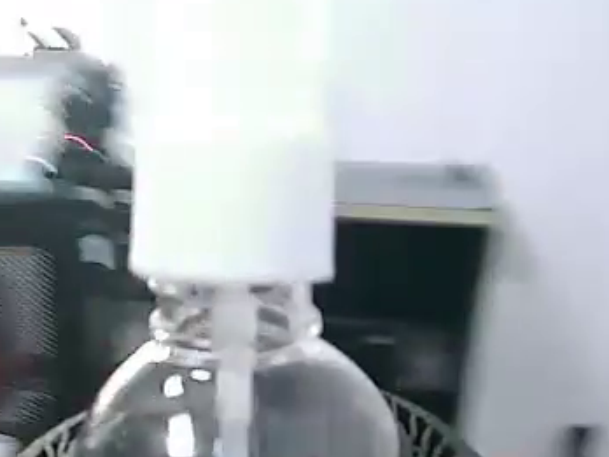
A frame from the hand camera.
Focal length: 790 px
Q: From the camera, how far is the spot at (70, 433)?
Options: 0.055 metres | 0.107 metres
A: 0.107 metres
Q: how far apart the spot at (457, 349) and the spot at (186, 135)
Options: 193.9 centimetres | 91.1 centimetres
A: 193.9 centimetres
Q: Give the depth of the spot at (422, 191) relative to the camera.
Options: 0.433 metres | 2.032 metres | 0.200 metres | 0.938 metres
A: 2.032 metres
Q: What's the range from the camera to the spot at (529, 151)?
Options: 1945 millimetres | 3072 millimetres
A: 1945 millimetres
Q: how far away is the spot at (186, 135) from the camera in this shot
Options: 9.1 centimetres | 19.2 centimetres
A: 9.1 centimetres
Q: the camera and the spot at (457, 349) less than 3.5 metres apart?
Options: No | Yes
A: Yes
